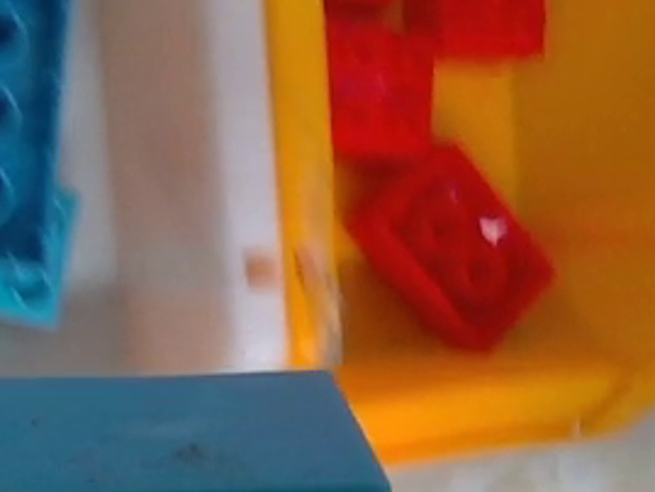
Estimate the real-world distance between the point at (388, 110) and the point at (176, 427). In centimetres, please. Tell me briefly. My estimate is 18.6 centimeters.
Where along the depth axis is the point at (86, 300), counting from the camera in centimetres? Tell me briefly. Its depth is about 23.8 centimeters.
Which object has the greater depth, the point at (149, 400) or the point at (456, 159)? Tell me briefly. The point at (456, 159) is the more distant one.
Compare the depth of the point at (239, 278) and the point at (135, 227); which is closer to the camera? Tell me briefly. Going with the point at (239, 278).
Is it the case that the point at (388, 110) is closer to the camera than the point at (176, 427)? No
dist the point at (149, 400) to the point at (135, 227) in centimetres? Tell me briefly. I get 15.6 centimeters.
